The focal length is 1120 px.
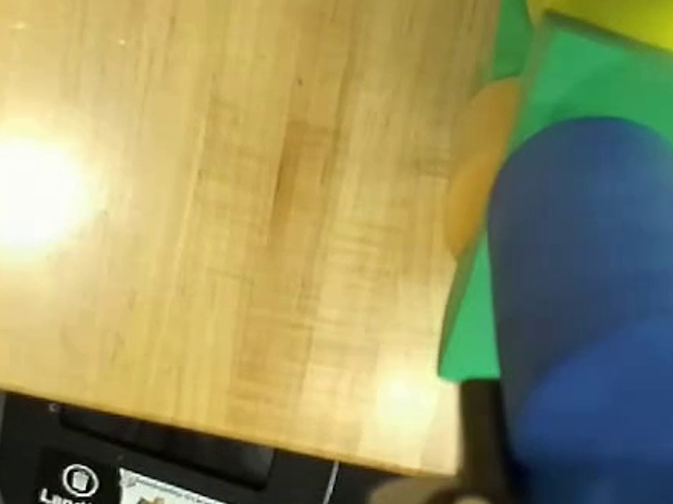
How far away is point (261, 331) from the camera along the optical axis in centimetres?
44.4

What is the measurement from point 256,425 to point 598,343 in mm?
337

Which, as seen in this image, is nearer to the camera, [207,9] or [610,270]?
[610,270]

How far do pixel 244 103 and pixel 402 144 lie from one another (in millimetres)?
59

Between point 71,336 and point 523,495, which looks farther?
point 71,336

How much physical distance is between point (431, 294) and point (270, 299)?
0.063m

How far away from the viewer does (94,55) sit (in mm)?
422

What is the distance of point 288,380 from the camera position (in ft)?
1.473

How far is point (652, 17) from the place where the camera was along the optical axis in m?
0.233

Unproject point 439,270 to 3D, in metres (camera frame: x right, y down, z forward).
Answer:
(0.039, 0.007, 0.427)

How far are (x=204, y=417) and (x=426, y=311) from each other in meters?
0.102

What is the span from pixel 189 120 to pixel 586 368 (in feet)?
1.019

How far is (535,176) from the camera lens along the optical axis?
18.7 centimetres

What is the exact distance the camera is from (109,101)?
1.397ft

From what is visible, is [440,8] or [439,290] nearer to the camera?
[440,8]

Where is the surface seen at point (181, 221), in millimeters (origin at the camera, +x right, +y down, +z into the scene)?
(-58, -11, 435)

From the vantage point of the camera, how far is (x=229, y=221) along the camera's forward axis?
433mm

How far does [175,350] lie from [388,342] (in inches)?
3.35

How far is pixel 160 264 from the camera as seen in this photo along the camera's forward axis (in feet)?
1.450

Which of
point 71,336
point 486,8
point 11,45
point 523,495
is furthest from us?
point 71,336

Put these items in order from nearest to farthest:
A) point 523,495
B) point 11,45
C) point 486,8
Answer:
point 523,495 < point 486,8 < point 11,45

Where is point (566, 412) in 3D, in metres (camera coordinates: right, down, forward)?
(0.028, 0.019, 0.132)

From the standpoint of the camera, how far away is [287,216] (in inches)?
16.89
